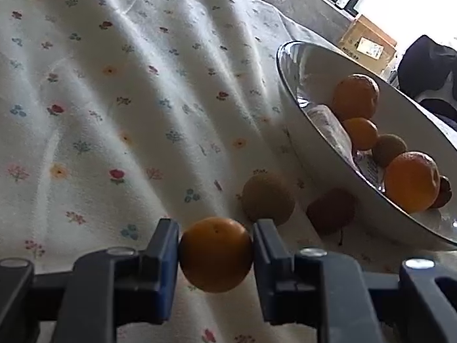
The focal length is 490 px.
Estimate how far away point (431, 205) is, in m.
0.336
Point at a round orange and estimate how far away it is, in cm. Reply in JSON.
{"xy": [354, 98], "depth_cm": 36.6}
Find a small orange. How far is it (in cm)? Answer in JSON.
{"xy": [412, 175], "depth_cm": 30.0}
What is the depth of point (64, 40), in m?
0.268
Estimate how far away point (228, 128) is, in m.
0.283
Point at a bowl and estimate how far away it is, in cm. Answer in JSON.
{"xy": [310, 69], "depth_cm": 36.5}
